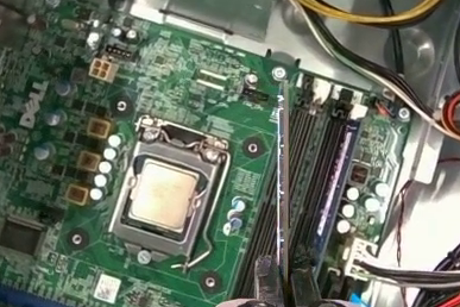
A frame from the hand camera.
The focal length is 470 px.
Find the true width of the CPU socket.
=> 2.0 in
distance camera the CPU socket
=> 9.8 in
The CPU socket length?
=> 2.8 in
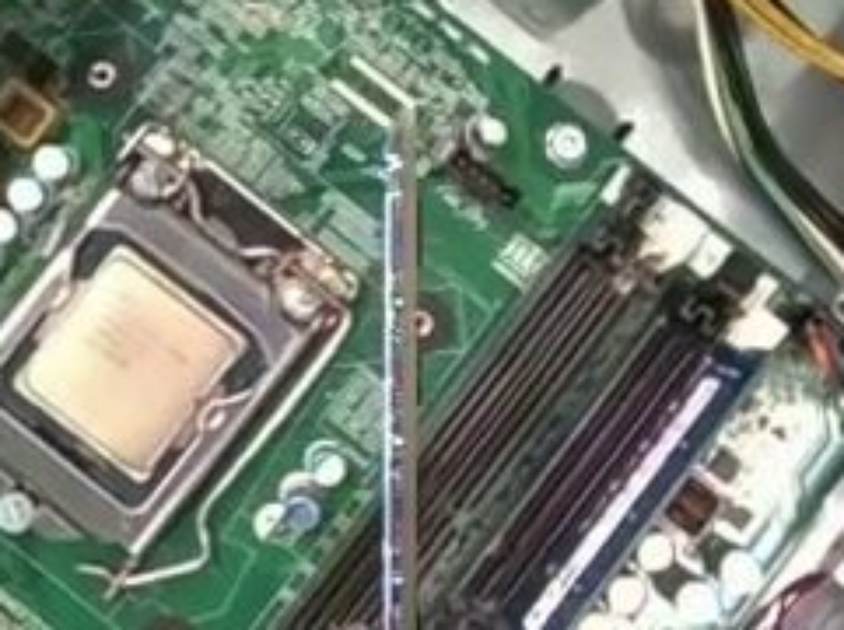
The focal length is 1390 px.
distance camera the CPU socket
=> 9.9 in
